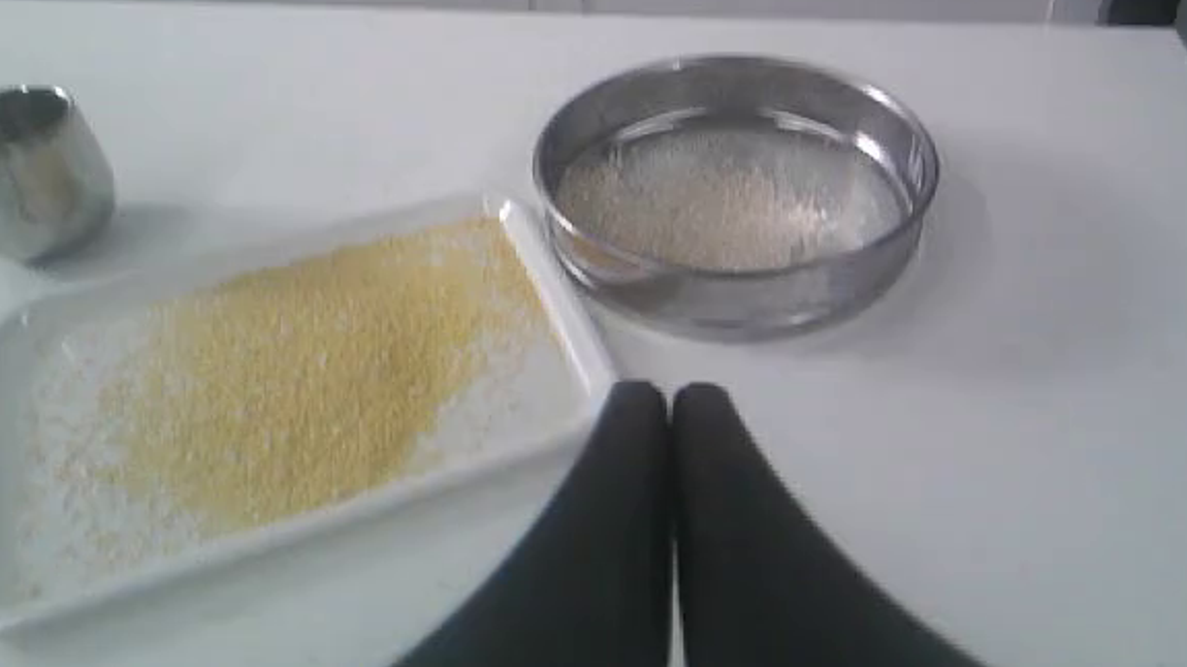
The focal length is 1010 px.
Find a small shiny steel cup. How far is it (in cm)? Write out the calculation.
Pixel: (52, 172)
Edges: (55, 87), (55, 255)
Apparent span = 255 − 87 = 168 px
Real span ≈ 9.2 cm
Distance from the camera = focal length × real span / apparent span = 1010 × 9.2 / 168 = 55.3 cm
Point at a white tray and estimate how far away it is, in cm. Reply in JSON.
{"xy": [52, 358], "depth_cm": 48.0}
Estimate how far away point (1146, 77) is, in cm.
67.4
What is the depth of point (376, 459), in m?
0.430
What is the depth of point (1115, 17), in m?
1.116
